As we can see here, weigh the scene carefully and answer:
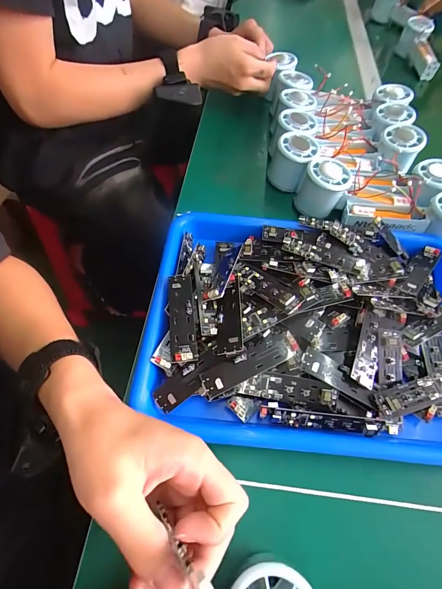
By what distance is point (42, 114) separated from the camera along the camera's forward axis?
45.3cm

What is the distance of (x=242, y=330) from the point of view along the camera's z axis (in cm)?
29.7

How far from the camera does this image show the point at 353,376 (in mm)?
277

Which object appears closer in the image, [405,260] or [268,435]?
[268,435]

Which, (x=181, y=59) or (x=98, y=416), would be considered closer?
(x=98, y=416)

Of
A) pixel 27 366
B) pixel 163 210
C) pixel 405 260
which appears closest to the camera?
pixel 27 366

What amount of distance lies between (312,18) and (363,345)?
960 mm

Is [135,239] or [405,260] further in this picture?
[135,239]

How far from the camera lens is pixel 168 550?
16.7 centimetres

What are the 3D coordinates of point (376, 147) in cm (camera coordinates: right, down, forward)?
(22.0, -20.8, 44.8)

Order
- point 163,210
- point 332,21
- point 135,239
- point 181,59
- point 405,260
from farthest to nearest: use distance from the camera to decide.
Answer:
point 332,21 → point 135,239 → point 163,210 → point 181,59 → point 405,260

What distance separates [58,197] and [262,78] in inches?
16.23

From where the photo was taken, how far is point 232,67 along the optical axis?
471mm

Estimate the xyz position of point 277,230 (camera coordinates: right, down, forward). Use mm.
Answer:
(67, -77, 378)

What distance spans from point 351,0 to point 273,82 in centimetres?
53.7

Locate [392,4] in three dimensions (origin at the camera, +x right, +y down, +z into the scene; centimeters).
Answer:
(39.8, -67.4, 73.7)

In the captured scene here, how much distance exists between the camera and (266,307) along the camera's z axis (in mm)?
306

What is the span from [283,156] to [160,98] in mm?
211

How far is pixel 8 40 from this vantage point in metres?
0.358

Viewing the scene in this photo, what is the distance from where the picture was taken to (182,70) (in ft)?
1.599

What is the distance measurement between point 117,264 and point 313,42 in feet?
2.668

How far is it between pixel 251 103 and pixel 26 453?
1.828 feet

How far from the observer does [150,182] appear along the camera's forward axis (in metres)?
0.599
